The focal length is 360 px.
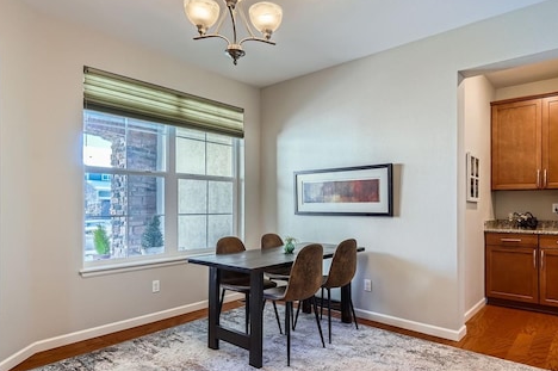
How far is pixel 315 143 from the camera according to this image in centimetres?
417

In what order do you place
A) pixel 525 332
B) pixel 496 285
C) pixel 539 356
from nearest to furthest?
pixel 539 356 → pixel 525 332 → pixel 496 285

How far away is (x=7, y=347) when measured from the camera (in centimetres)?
271

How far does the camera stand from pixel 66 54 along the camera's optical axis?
10.7ft

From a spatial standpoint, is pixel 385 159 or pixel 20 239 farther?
pixel 385 159

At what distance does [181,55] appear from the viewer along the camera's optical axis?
387 cm

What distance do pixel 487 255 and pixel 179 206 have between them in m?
3.62

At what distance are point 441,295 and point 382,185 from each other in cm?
115

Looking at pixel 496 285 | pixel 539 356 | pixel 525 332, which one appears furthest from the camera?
pixel 496 285

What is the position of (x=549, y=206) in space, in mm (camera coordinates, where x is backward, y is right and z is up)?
(-4135, 3359, -266)

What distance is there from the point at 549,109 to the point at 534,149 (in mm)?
479

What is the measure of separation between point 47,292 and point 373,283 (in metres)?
2.87

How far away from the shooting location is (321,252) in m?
2.74

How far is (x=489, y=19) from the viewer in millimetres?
2853

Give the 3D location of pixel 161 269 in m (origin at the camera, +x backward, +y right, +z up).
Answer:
(-3.76, -1.18, -0.86)

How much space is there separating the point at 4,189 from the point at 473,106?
14.2 ft

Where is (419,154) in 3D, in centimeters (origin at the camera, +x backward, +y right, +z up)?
(-325, 132, 29)

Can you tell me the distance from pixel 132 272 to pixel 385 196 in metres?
2.55

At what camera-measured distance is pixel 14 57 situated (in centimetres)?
289

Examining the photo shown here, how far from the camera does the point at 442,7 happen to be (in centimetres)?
273

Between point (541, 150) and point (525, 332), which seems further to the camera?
point (541, 150)

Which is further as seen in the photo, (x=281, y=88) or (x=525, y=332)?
(x=281, y=88)

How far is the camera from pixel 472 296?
145 inches
